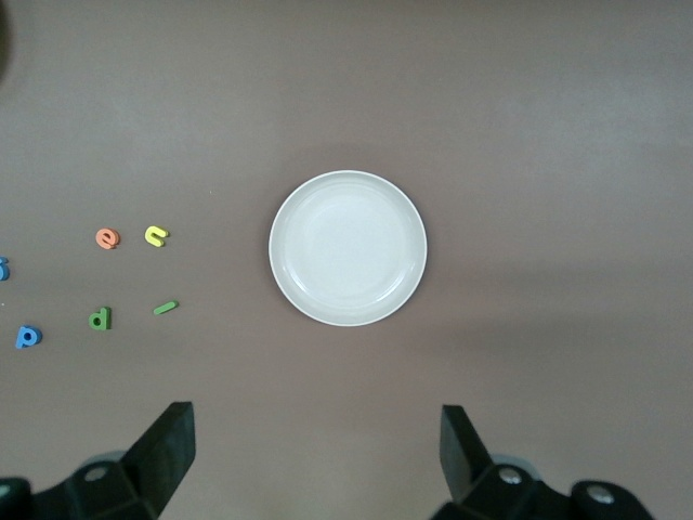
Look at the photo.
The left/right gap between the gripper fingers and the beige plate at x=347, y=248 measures 1.2 cm to the right.
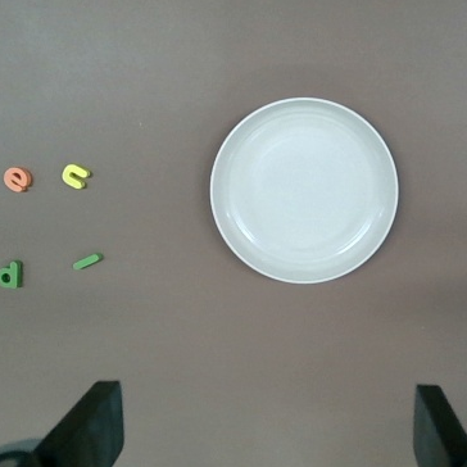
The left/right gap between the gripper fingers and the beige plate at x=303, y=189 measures 1.2 cm to the right.
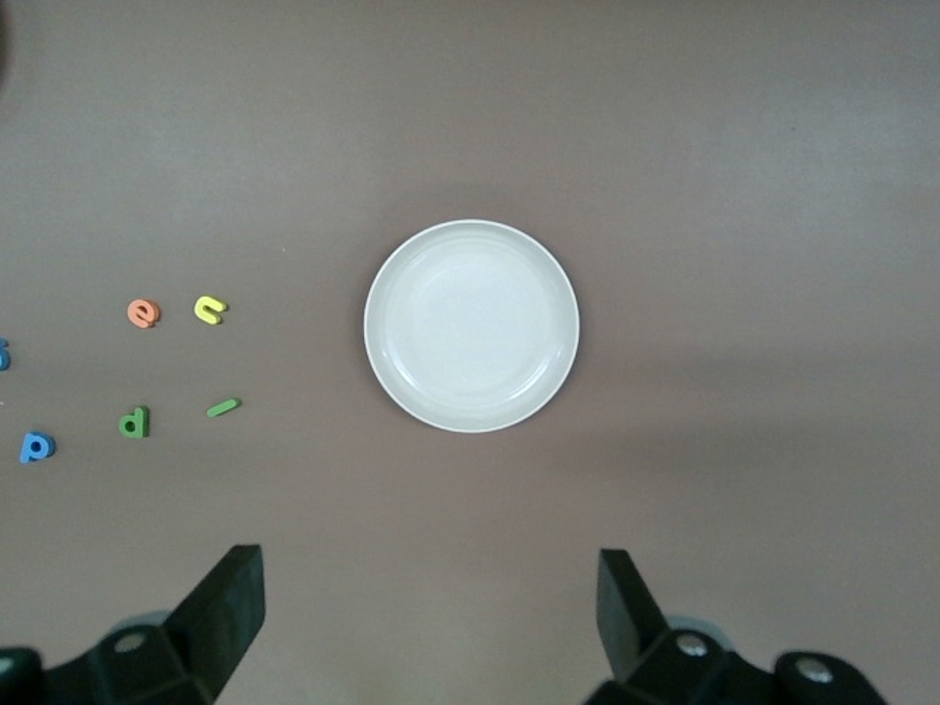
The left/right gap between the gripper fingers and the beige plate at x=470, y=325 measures 1.2 cm to the right.
